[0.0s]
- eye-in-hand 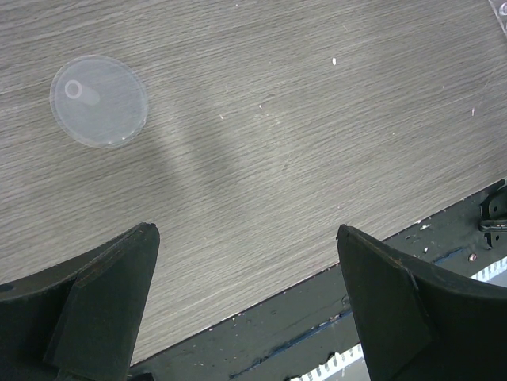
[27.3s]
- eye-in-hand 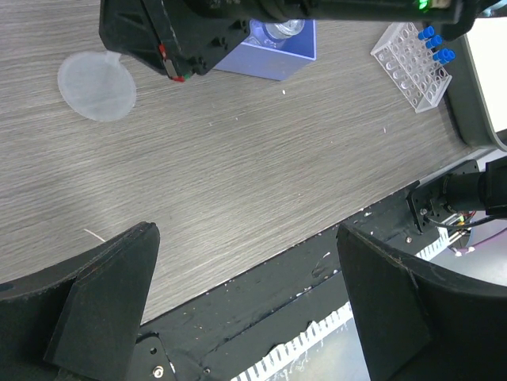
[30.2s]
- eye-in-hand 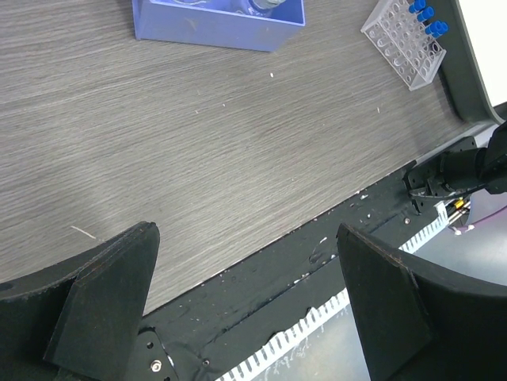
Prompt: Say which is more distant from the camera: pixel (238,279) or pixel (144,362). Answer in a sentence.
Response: Pixel (238,279) lies farther out.

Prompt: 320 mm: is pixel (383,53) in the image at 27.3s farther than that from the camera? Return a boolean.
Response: True

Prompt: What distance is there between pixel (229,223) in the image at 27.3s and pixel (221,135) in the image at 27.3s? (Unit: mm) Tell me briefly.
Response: Straight line: 103 mm.

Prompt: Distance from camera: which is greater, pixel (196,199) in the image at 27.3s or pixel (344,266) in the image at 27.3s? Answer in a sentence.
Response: Pixel (196,199) in the image at 27.3s is more distant.

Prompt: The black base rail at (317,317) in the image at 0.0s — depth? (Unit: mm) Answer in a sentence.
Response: It's about 325 mm away.

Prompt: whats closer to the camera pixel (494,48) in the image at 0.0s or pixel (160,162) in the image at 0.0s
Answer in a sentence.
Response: Pixel (160,162) in the image at 0.0s is closest.

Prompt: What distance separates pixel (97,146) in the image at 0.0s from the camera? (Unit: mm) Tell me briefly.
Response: Roughly 225 mm.

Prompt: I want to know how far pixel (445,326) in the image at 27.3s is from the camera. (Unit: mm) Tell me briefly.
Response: Looks like 68 mm.

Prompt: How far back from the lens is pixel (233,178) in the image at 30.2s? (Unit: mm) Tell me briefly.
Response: Estimated at 362 mm.

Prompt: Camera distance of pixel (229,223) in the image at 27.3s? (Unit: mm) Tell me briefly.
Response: Looks like 361 mm.

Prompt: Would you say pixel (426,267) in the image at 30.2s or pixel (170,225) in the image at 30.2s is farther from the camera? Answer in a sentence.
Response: The more distant is pixel (170,225) in the image at 30.2s.

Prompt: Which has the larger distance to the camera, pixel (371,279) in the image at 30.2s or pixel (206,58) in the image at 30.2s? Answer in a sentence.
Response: The more distant is pixel (206,58) in the image at 30.2s.

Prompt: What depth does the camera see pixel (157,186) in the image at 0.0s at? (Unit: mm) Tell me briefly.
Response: 245 mm or so.

